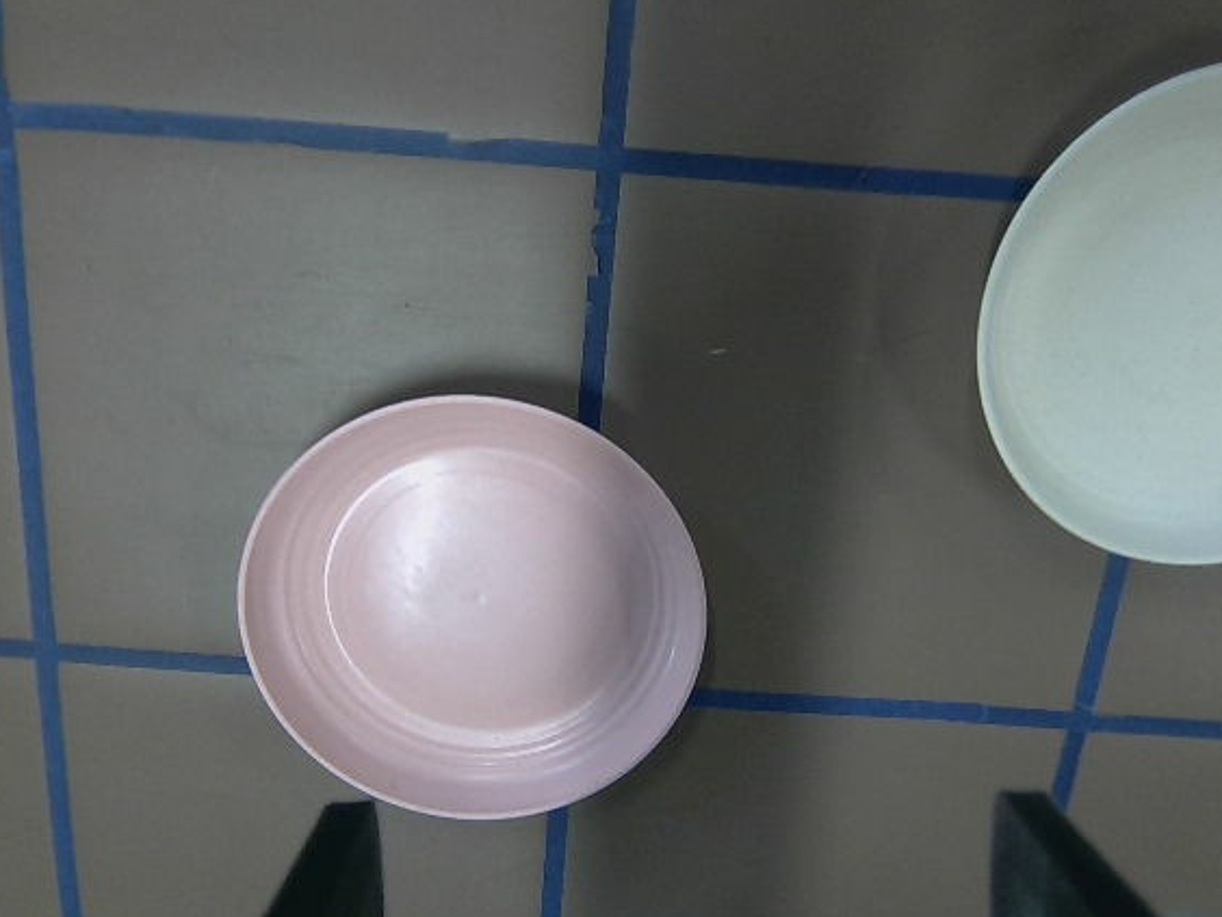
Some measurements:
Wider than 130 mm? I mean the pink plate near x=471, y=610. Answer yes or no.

yes

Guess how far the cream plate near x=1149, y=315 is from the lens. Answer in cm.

The camera is 41.3 cm from the cream plate near x=1149, y=315.

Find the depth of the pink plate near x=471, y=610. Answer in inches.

About 18.0 in.

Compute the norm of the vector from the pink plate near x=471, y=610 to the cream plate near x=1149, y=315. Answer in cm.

roughly 31.6 cm

